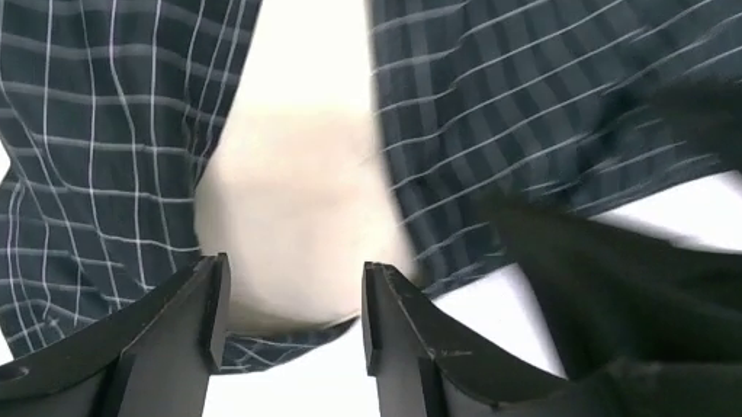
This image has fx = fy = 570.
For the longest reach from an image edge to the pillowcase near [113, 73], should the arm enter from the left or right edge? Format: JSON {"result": "right"}
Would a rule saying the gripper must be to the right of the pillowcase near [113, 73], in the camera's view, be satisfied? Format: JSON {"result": "yes"}
